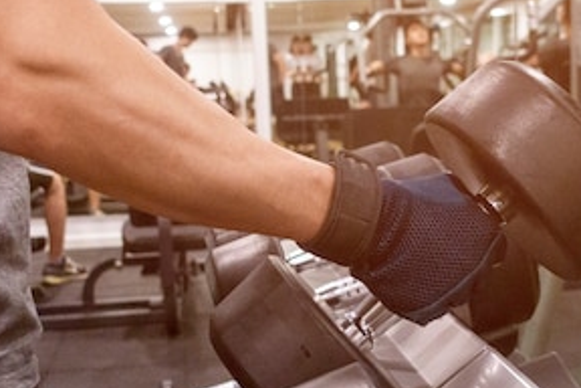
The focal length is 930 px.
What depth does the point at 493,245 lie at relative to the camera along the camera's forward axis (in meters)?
0.88

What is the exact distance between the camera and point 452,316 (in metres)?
1.67

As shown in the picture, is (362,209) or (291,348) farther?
(291,348)

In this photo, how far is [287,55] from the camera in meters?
6.17

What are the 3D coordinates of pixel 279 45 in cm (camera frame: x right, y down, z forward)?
(-7, -96, 616)

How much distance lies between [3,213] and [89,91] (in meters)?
0.20

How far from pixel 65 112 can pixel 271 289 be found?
519 millimetres

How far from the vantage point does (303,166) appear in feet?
2.46

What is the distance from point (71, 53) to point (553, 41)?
459 centimetres

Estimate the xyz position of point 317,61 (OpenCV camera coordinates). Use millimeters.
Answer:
(184, -881, 6349)

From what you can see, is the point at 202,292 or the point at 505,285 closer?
the point at 505,285

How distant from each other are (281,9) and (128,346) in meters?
3.06

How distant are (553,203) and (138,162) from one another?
1.38 ft

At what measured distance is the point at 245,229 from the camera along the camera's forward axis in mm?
721

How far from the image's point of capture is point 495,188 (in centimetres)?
95

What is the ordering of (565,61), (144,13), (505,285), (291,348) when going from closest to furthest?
(291,348) < (505,285) < (565,61) < (144,13)

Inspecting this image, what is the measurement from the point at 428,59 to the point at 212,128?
16.0 ft

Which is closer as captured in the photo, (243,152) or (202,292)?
(243,152)

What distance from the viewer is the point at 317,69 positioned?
6336mm

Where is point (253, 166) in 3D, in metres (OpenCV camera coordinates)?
(-0.03, -0.02, 0.71)

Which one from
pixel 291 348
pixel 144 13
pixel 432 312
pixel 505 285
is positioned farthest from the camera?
pixel 144 13

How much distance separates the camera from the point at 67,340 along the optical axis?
414 centimetres

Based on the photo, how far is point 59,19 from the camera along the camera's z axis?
63 centimetres
